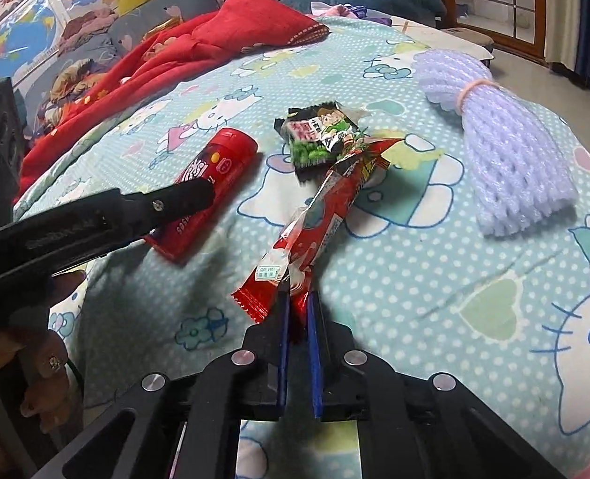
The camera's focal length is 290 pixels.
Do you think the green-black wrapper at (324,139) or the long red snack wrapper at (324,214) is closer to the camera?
long red snack wrapper

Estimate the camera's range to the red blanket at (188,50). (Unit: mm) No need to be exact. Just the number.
364

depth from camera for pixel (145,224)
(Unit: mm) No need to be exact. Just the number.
114

